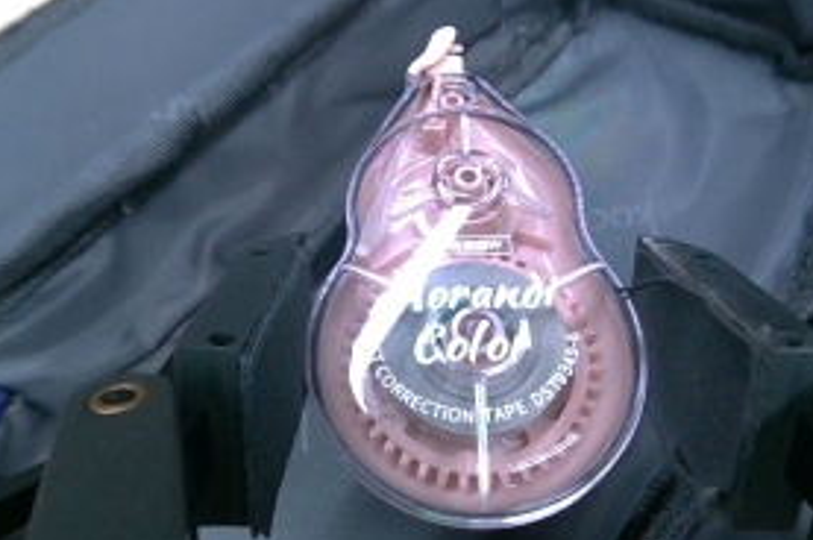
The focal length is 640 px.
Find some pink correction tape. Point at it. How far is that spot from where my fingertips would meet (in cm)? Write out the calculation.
Where the fingertips would meet: at (474, 295), depth ≈ 11.4 cm
Pink correction tape: at (476, 371), depth ≈ 7.8 cm
Forward = object depth - fingertip depth = 7.8 - 11.4 = -3.6 cm
Right of the fingertips ≈ -0.3 cm
Down from the fingertips ≈ 0.7 cm
Total distance = sqrt(forward^2 + right^2 + down^2) = sqrt((-3.6)^2 + (-0.3)^2 + 0.7^2) = 3.7 cm
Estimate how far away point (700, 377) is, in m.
0.085
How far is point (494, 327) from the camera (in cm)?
7.9
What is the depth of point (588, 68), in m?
0.181
